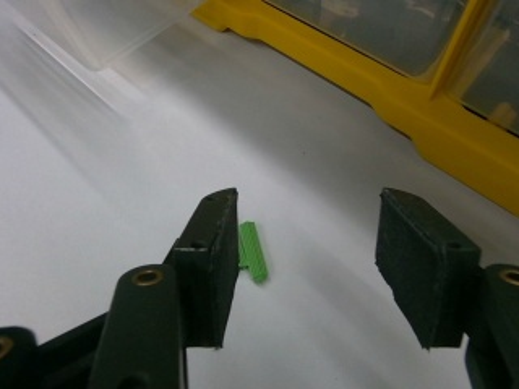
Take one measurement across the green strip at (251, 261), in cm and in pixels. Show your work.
Real size ~ 2.5 cm
Edges: (243, 224), (257, 282)
Apparent size = sqrt((257 - 243)**2 + (282 - 224)**2) = 60 px
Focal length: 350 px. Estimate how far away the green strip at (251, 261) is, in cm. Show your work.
Depth = focal length * real size / apparent size = 350 * 2.5 / 60 = 14.6 cm
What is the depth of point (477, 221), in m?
0.147
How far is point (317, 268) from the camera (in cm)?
14.0
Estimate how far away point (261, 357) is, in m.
0.124
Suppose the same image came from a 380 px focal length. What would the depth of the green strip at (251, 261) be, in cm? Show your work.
Depth = focal length * real size / apparent size = 380 * 2.5 / 60 = 15.8 cm
